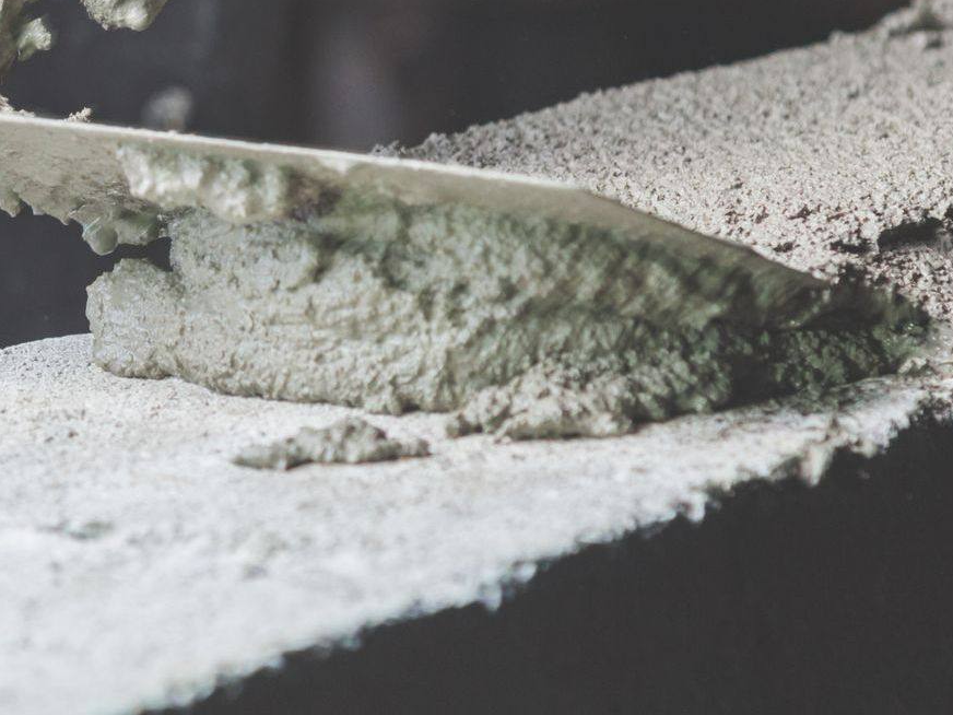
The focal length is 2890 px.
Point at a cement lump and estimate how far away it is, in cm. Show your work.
Location: (471, 323)
Endpoints: (87, 297), (913, 348)
Size in pixels = sqrt((913 - 87)**2 + (348 - 297)**2) = 828 px
Real size ~ 13.7 cm
Depth = focal length * real size / size in pixels = 2890 * 13.7 / 828 = 47.8 cm
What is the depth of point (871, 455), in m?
0.453
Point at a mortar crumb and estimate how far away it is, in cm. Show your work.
Location: (333, 447)
Endpoints: (233, 459), (423, 441)
Size in pixels = sqrt((423 - 233)**2 + (459 - 441)**2) = 191 px
Real size ~ 3.0 cm
Depth = focal length * real size / size in pixels = 2890 * 3.0 / 191 = 45.4 cm
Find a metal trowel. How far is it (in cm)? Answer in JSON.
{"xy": [218, 183], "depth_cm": 47.0}
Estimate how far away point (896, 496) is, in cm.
45.9
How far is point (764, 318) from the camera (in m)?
0.483
